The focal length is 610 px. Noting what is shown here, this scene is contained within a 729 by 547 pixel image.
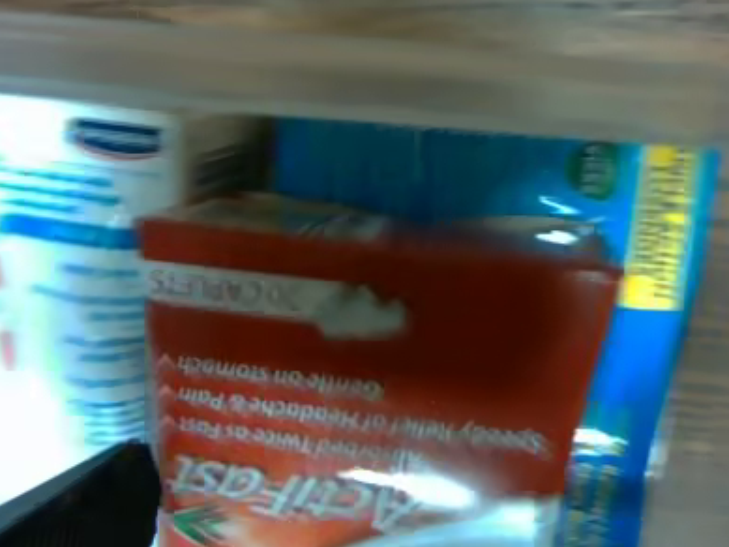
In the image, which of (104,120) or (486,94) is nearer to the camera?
(104,120)

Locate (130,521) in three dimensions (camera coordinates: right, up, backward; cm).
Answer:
(-3.4, -3.6, -9.5)

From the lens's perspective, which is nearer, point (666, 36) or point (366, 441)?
point (366, 441)

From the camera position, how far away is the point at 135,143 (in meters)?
0.103

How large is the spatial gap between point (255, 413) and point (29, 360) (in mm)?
50

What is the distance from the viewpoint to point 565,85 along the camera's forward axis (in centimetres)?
13.3

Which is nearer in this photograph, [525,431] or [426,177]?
[525,431]

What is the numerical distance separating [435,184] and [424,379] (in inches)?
1.67

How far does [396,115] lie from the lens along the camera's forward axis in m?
0.141

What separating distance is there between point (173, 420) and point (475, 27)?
10.0 cm

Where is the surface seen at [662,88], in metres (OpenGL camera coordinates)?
(0.068, 0.042, -0.130)

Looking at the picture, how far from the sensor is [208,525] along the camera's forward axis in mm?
104

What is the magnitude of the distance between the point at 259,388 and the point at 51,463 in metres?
0.056

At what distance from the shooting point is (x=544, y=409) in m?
0.089

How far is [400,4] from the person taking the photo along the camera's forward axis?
13.3cm

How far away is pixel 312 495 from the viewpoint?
0.099 m

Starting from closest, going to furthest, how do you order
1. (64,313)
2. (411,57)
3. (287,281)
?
(287,281), (64,313), (411,57)

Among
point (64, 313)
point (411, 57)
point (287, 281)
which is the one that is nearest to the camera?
point (287, 281)

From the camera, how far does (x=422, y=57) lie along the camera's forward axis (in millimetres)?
136

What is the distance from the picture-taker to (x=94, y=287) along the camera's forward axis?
111 mm

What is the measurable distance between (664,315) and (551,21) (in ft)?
0.225

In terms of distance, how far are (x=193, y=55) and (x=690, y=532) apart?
186mm

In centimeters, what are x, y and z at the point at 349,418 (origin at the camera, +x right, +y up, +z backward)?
(-0.2, -2.2, -9.4)
